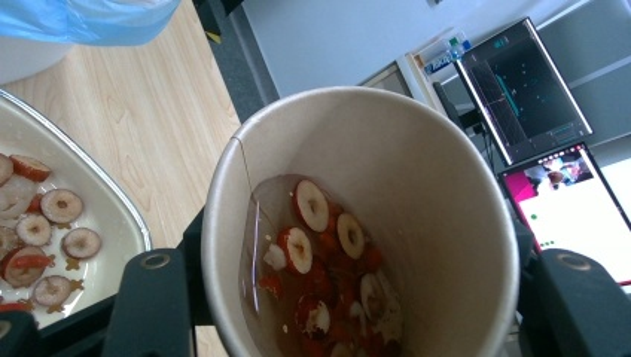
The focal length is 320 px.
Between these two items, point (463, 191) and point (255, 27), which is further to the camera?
point (255, 27)

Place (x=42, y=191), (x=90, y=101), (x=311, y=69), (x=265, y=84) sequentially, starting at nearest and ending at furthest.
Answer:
1. (x=42, y=191)
2. (x=90, y=101)
3. (x=311, y=69)
4. (x=265, y=84)

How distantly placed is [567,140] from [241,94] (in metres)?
1.520

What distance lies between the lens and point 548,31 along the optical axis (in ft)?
5.449

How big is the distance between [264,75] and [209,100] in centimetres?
133.2

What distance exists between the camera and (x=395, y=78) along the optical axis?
140.3 centimetres

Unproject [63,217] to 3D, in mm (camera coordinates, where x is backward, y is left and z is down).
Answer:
(-169, 133, 21)

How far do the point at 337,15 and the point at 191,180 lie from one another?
134.6cm

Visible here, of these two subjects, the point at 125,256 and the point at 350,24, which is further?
the point at 350,24

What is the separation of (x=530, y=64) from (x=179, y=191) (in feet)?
5.563

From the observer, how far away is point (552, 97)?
1461mm

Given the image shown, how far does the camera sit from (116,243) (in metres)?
0.179

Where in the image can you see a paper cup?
[357, 223]

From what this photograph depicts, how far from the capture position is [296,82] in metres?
1.634

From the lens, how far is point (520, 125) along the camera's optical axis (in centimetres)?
153.6

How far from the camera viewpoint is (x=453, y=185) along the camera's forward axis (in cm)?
8.9

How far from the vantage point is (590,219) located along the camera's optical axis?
142.4 centimetres

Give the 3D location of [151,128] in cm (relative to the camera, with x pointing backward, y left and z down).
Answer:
(-36.5, 18.5, -5.6)
